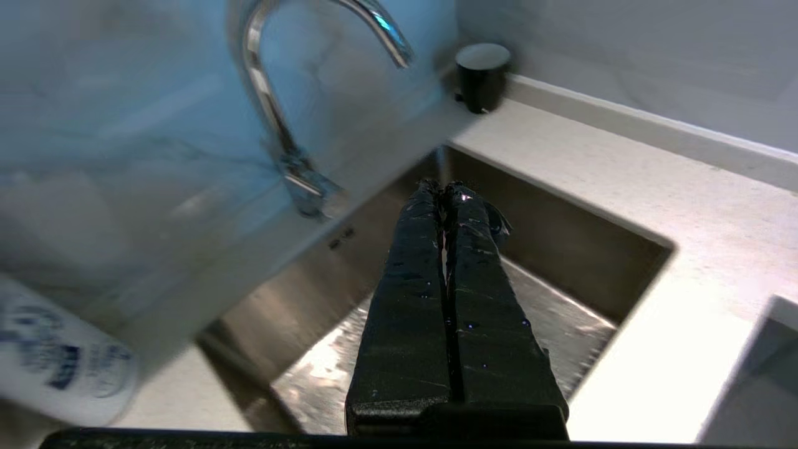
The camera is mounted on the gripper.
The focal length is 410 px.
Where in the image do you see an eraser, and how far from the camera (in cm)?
I can't answer that: there isn't an eraser in the photo.

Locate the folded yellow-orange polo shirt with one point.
This photo doesn't show any folded yellow-orange polo shirt.

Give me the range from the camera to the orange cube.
I don't see any orange cube in this image.

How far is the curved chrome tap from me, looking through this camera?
55.0 centimeters

